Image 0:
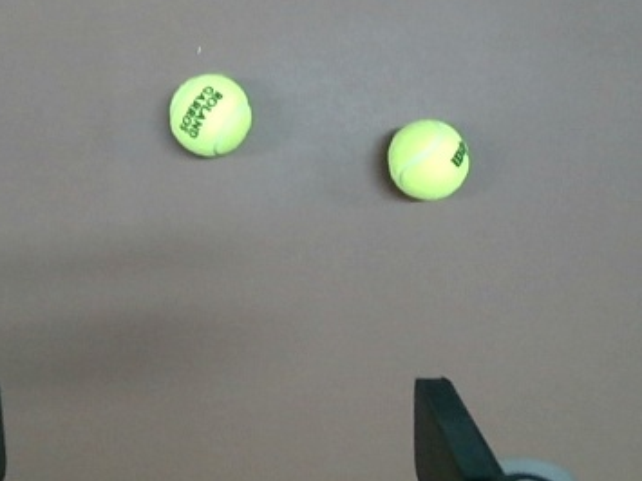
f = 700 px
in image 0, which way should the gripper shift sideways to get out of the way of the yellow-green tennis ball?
Right
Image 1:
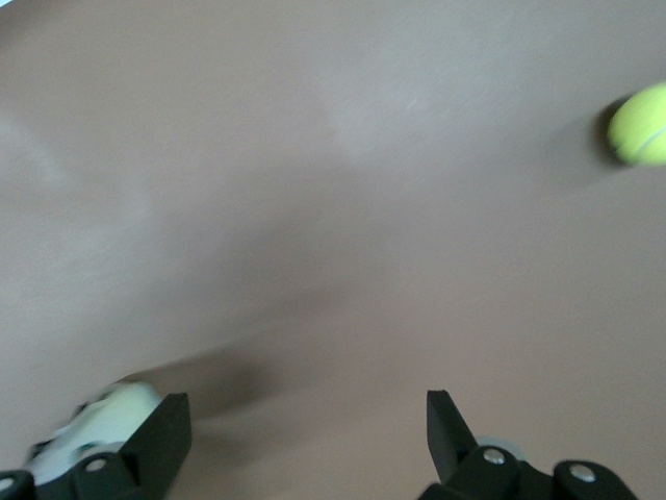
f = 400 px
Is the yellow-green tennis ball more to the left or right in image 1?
Right
